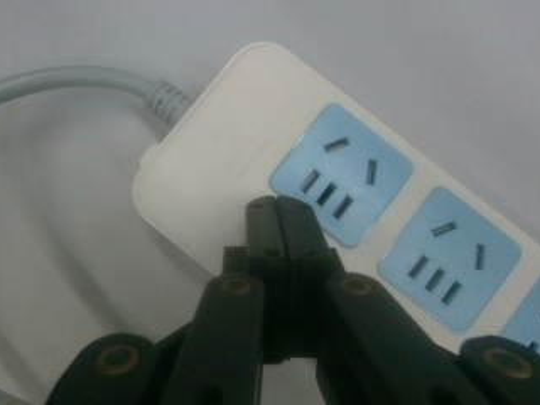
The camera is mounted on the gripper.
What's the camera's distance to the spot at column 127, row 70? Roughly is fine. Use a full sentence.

Relative to the camera, the spot at column 127, row 70 sits at a depth of 6 in.

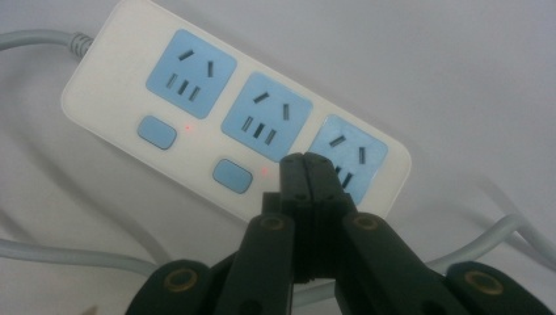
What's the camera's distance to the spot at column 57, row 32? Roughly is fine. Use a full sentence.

Relative to the camera, the spot at column 57, row 32 sits at a depth of 6 in.

